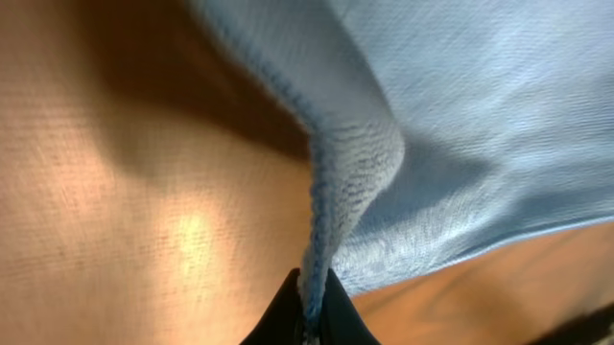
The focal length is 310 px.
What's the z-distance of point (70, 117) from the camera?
8.9 centimetres
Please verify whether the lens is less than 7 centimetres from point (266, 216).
No
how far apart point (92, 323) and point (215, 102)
10.1 centimetres
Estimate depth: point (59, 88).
8.5 centimetres
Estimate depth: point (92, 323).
12.2 centimetres
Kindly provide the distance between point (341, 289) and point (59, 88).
9.3 centimetres
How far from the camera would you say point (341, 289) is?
7.7 centimetres
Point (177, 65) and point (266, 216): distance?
6.7 centimetres
